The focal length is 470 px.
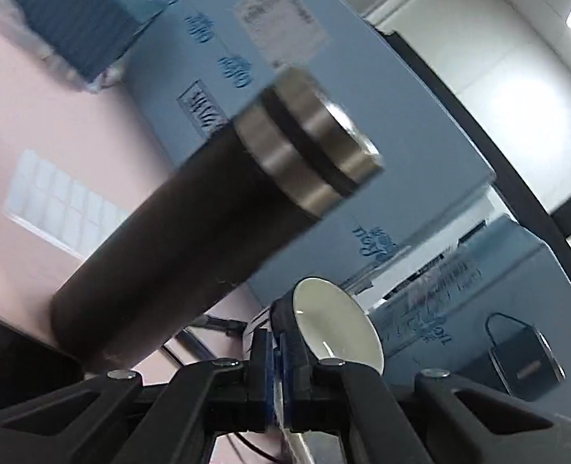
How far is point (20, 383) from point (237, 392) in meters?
0.18

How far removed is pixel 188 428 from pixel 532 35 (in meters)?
4.61

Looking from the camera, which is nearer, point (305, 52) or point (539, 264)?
point (539, 264)

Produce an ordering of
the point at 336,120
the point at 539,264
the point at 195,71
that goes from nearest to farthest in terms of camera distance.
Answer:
the point at 336,120 → the point at 539,264 → the point at 195,71

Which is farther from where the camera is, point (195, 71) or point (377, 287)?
point (377, 287)

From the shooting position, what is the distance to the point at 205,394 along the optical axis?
0.09m

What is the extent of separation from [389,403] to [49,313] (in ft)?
0.81

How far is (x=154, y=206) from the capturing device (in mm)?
234

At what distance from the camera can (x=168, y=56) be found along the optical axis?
22.68 inches

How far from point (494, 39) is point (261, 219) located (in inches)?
172.84

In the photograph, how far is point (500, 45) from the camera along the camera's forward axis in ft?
12.31

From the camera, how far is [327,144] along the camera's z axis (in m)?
0.21

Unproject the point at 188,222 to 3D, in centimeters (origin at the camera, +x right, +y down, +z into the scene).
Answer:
(-4.7, -0.5, 22.5)

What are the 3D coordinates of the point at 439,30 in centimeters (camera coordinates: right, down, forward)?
(142.9, -184.4, 393.0)

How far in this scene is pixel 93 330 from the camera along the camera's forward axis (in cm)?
25.0

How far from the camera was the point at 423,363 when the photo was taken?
0.45 meters

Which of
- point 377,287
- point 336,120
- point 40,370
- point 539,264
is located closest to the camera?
point 336,120

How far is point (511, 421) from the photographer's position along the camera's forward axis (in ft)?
0.26

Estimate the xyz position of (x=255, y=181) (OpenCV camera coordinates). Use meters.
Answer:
(-0.014, -0.023, 0.214)

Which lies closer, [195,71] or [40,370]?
[40,370]

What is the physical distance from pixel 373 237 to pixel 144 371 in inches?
10.51

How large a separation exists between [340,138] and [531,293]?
320mm

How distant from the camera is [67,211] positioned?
34.5 cm
